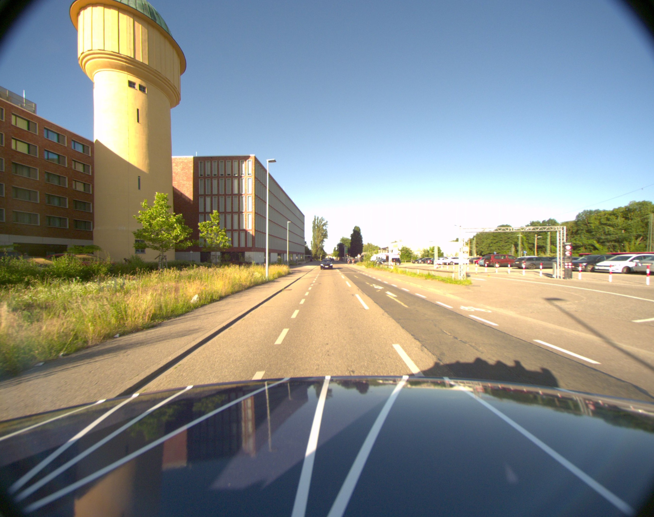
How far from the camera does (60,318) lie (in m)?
5.78

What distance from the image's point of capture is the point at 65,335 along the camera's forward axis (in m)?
4.69

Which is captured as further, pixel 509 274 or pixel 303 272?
pixel 303 272

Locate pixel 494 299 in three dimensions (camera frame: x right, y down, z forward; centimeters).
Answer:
(708, 165, 981)

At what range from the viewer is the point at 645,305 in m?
7.93

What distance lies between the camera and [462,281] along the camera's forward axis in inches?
569

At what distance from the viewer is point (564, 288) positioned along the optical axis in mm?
11809

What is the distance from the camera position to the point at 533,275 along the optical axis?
19.7m

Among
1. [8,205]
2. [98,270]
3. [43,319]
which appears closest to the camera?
[43,319]

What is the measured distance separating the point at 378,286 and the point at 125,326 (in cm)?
1157

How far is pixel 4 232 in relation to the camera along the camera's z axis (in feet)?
90.5

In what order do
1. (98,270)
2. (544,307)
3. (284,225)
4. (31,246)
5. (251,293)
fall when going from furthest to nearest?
1. (284,225)
2. (31,246)
3. (98,270)
4. (251,293)
5. (544,307)

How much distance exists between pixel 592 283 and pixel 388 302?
47.1ft

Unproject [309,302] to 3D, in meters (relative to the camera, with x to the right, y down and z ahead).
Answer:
(-0.76, 1.65, 9.15)

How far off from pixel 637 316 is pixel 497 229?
367 inches

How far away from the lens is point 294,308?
8056mm

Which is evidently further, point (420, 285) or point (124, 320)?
point (420, 285)

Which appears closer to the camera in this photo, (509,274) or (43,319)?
(43,319)

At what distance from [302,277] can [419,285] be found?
11282 mm

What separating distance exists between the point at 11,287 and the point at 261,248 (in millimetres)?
38024

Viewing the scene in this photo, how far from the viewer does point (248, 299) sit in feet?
31.8

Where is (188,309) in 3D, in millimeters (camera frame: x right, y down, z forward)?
(-4456, 1528, 7331)

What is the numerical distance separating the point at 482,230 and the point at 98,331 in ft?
60.6
